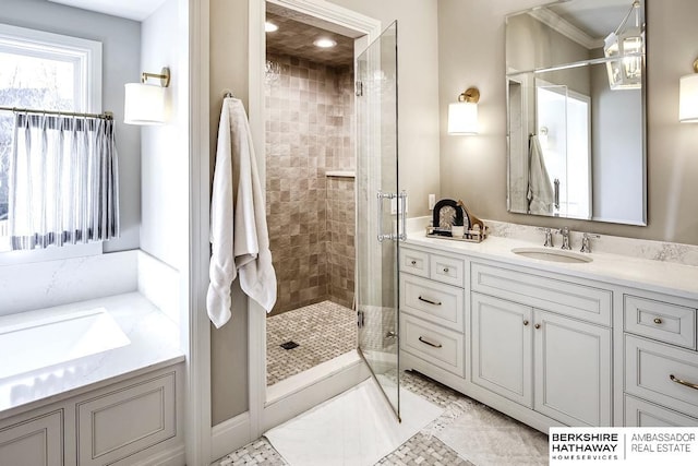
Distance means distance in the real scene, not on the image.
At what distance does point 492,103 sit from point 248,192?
5.94 ft

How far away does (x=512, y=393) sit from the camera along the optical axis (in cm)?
217

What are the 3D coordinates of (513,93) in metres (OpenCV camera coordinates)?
(1.04, -0.89, 2.61)

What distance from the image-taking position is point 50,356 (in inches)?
91.3

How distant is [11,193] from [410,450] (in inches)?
103

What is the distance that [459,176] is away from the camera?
117 inches

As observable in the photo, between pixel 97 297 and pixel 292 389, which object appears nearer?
pixel 292 389

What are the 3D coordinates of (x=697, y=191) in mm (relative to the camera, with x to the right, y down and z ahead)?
(1661, -198, 1959)

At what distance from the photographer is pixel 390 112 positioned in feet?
7.26

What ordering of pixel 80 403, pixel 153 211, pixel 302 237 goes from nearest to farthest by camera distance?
pixel 80 403 < pixel 153 211 < pixel 302 237

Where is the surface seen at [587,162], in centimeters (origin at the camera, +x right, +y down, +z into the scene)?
(134, -40, 231)

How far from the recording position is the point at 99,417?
1.68m

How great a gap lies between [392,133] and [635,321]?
4.57ft

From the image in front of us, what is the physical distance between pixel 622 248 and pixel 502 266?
66 cm

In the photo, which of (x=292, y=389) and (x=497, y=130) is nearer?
(x=292, y=389)

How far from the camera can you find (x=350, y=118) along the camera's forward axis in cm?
409

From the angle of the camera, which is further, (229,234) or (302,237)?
(302,237)

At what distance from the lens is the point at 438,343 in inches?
99.8

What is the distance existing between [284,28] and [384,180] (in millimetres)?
1606

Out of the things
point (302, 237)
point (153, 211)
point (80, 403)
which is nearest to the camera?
point (80, 403)

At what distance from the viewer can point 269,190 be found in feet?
12.3

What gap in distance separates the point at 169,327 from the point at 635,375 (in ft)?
7.42

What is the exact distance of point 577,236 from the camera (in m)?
2.37
